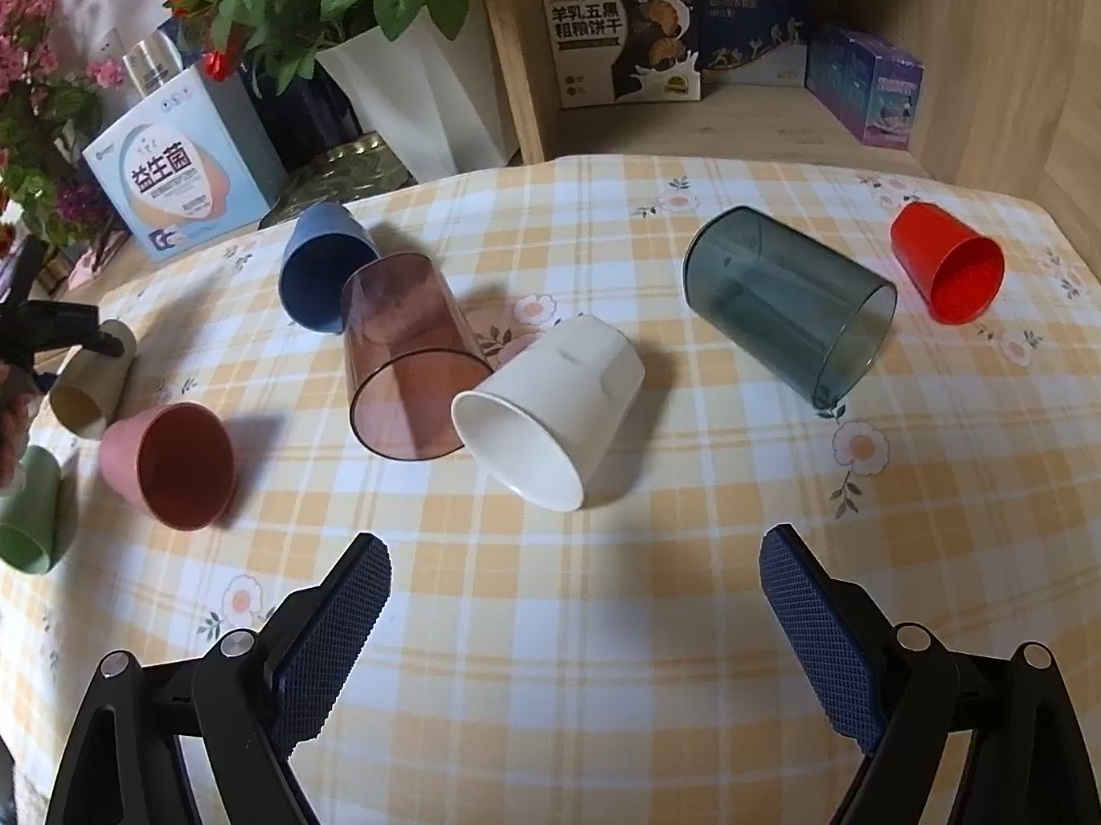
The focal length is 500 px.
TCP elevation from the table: 0.073 meters
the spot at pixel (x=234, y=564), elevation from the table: 0.000 meters
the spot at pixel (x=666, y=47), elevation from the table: 0.053 meters
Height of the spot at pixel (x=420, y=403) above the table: 0.034 meters
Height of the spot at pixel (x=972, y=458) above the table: 0.000 meters
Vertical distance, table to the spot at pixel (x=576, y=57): 0.048 meters
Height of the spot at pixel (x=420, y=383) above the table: 0.044 meters
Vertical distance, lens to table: 0.198 meters
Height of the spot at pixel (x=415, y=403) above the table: 0.035 meters
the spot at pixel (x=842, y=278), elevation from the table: 0.067 meters
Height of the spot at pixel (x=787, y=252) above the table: 0.063 meters
